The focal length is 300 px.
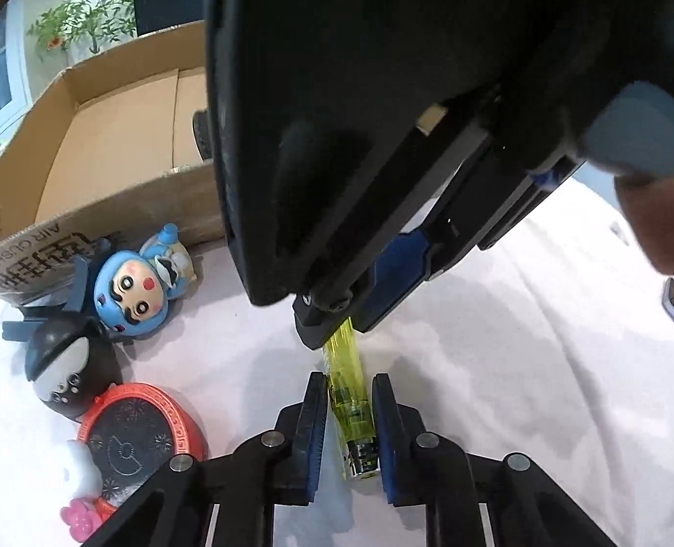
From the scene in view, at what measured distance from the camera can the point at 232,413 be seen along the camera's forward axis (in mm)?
164

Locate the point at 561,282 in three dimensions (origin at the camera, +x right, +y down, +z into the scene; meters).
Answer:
(0.235, 0.003, 0.255)

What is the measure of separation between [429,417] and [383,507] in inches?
2.50

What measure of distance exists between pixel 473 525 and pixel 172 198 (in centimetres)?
25.7

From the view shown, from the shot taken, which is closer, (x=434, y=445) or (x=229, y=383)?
(x=434, y=445)

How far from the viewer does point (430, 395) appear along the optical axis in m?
0.177

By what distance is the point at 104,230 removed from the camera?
7.91 inches

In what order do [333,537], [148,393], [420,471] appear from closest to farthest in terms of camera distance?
[420,471] < [333,537] < [148,393]

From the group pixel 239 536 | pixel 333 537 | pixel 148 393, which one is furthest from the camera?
pixel 148 393

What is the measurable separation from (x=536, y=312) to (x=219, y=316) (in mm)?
268

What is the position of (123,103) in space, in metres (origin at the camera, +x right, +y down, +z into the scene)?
(-0.329, -0.275, 0.328)

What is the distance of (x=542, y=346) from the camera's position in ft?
0.669

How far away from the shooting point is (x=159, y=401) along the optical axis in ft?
0.491

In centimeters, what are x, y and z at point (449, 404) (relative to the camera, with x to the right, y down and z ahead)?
(7.3, 8.3, 17.3)

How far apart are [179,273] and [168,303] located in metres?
0.034

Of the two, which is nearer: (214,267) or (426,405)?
(426,405)

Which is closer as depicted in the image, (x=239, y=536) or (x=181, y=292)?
(x=239, y=536)

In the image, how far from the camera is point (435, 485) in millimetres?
59

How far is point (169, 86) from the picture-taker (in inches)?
13.90

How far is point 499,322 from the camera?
0.724ft

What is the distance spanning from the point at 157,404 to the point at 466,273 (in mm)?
263

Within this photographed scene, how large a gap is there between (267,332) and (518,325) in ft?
0.656

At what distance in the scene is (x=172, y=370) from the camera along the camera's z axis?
0.180 metres
